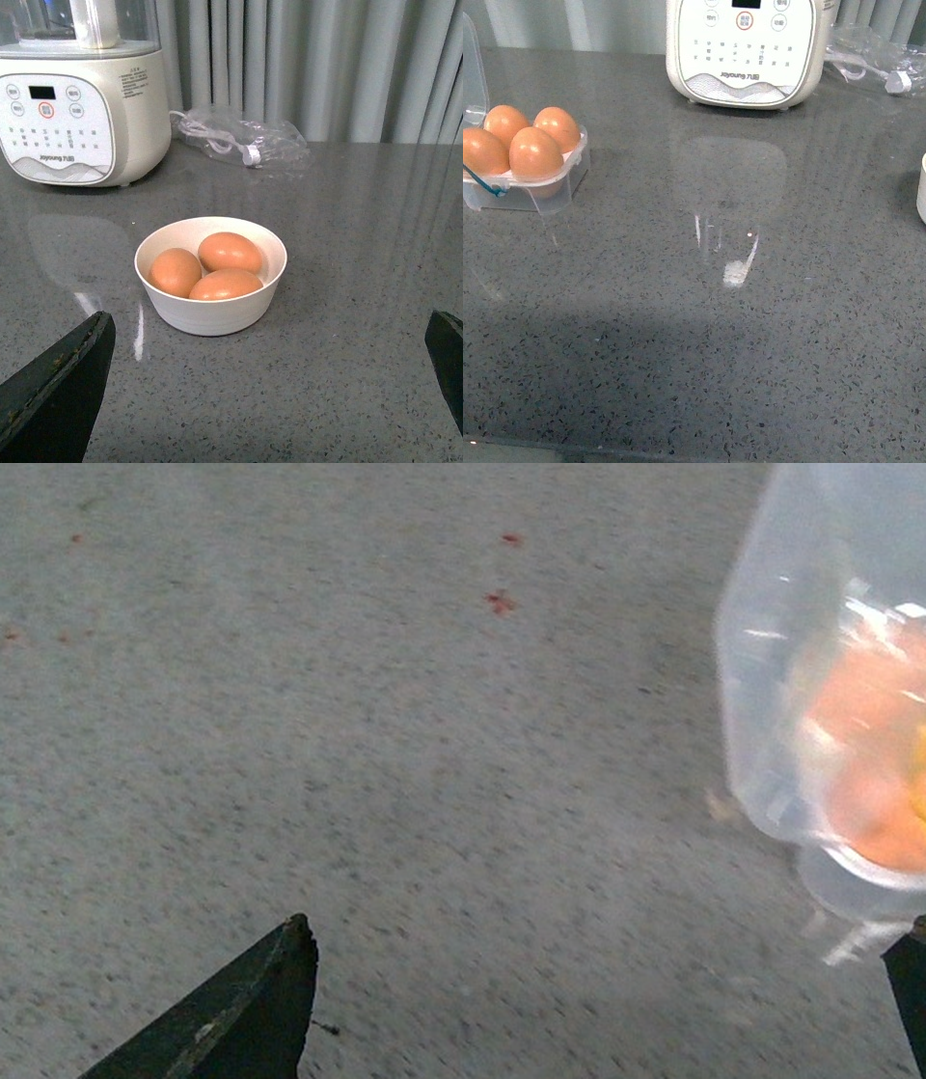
Q1. Measure how far the box near [891, 879] is from the gripper's fingertips. I need it in centimeters. A rough figure will do.
A1. ~14 centimeters

